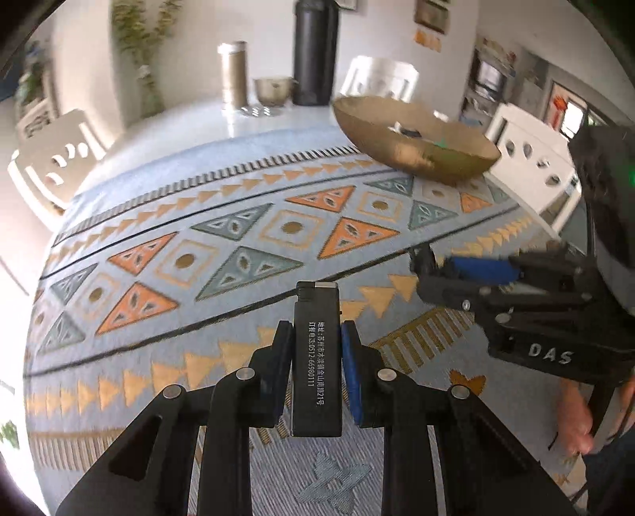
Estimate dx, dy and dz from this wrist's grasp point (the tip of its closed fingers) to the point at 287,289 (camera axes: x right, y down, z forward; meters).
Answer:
(-0.019, -0.017, 0.042)

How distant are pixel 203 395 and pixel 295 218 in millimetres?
180

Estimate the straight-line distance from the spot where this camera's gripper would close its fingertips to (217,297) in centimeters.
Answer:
7.8

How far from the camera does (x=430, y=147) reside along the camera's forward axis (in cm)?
21.0

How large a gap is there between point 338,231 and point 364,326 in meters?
0.093

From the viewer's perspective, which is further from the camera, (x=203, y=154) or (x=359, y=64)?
(x=359, y=64)

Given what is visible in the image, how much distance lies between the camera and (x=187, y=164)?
0.301 meters

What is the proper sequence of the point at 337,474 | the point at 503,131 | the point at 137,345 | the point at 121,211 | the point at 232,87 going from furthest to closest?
the point at 503,131
the point at 232,87
the point at 121,211
the point at 137,345
the point at 337,474

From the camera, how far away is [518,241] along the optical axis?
0.229 metres

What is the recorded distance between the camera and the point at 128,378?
0.115 m

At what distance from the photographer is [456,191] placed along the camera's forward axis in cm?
28.8

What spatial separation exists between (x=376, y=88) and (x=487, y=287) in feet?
2.951

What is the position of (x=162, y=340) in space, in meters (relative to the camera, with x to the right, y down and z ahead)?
(-0.104, 0.052, 0.137)

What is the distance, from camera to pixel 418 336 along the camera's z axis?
0.496 ft

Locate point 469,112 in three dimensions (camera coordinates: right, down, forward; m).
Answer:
(2.480, -2.440, 2.753)

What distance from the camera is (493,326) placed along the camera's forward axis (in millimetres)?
78

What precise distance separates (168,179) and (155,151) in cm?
15.8

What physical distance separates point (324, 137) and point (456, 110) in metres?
1.542

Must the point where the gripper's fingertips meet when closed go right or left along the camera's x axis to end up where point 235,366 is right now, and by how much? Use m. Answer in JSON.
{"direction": "left", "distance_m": 0.047}

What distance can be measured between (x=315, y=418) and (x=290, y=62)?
1102 millimetres

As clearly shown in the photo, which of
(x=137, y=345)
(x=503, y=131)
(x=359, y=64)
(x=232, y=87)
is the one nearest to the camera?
(x=137, y=345)

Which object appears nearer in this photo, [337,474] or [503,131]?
[337,474]

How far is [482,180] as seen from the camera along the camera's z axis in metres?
0.332

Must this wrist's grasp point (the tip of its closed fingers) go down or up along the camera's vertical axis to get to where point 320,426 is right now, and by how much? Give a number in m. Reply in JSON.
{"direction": "down", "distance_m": 0.032}

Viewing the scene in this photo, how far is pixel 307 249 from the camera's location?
199 millimetres

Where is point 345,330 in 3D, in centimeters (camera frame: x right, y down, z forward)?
(1.4, 3.0, 10.9)

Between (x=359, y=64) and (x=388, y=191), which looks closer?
(x=388, y=191)
